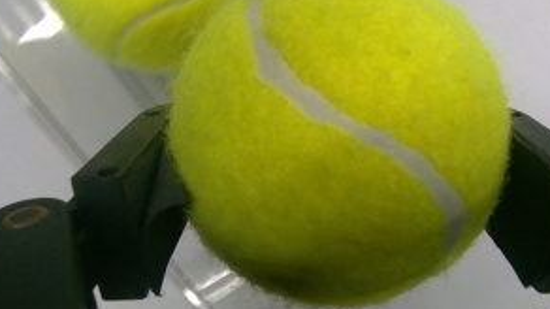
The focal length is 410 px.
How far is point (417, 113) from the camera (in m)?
0.067
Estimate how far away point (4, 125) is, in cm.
19.4
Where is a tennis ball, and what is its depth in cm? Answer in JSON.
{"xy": [339, 127], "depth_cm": 6.6}
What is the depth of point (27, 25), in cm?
18.5
